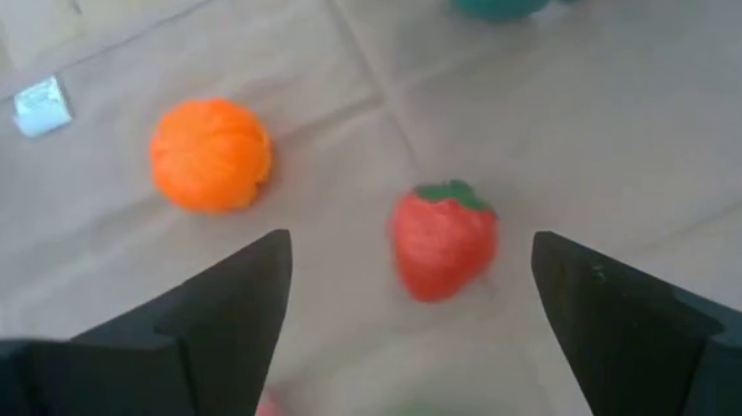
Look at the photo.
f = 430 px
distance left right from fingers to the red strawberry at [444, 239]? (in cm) 1.2 cm to the right
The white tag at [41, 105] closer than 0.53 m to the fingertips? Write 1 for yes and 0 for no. 1
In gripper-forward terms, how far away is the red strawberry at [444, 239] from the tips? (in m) about 0.043 m
